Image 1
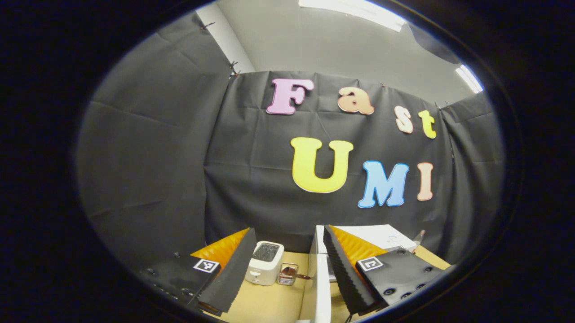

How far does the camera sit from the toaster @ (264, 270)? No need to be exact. about 380mm
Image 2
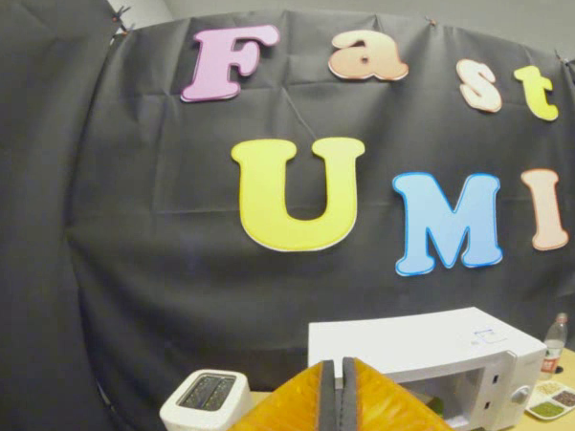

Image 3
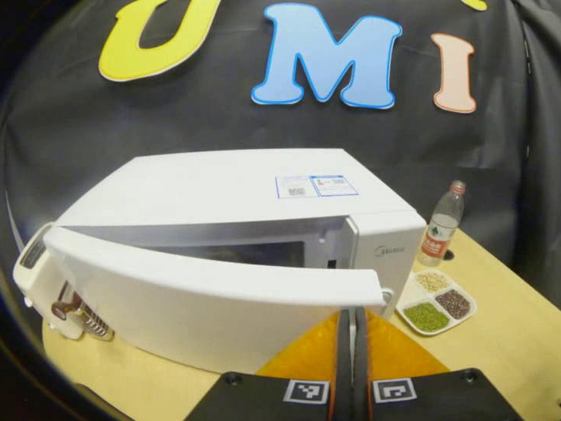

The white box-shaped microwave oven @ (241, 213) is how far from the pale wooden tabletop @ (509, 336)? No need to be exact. about 540mm
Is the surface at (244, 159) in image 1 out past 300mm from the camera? yes
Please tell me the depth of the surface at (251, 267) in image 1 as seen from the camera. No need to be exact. about 381mm
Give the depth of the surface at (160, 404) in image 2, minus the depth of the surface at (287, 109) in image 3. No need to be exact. 178mm
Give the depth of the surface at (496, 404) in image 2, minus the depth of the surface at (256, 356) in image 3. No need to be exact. 204mm
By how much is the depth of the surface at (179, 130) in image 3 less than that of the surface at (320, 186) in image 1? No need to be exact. 240mm
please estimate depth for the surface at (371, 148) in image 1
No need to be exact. about 768mm
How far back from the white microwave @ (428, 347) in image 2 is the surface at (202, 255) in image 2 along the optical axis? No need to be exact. about 304mm
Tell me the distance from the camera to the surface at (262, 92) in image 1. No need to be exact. about 887mm
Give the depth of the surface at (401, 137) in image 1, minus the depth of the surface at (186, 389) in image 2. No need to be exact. 259mm
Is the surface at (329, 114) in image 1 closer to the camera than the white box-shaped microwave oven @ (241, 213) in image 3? no
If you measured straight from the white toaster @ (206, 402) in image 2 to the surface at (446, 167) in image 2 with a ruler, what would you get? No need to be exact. about 906mm
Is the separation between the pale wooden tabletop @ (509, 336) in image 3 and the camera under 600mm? yes
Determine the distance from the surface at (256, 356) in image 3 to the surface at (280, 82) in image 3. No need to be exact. about 582mm
